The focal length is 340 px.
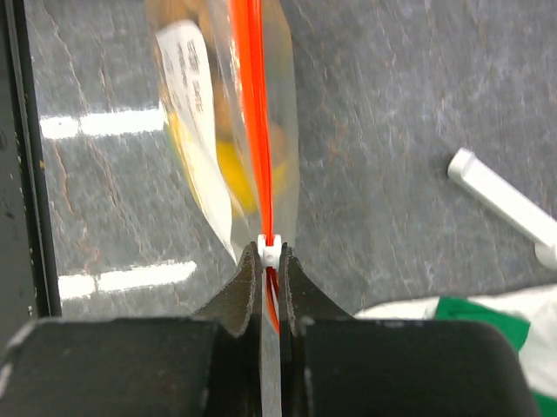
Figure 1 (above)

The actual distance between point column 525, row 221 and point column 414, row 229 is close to 13 cm.
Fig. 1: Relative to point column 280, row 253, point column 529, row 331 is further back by 26 cm.
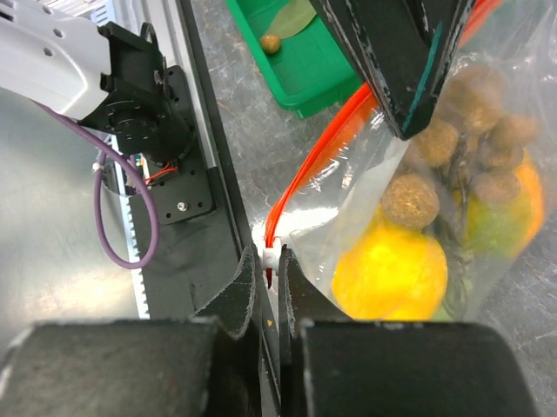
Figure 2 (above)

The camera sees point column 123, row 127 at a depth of 29 cm.
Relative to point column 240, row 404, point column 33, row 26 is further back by 16 cm.
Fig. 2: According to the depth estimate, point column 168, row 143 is 35 cm from the camera.
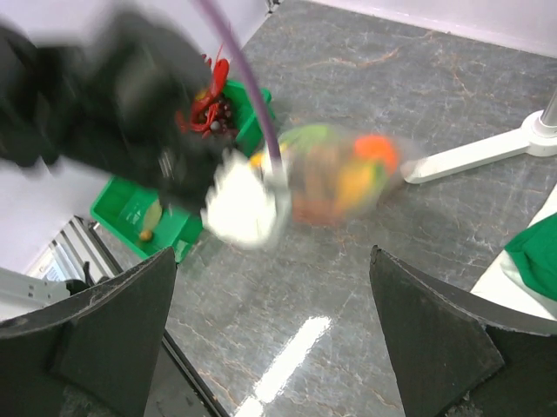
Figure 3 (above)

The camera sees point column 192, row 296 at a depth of 58 cm.
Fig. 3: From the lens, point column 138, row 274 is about 11 cm away.
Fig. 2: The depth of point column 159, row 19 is 46 cm.
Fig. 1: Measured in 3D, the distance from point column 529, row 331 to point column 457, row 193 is 18 cm.
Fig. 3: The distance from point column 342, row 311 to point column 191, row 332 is 25 cm.
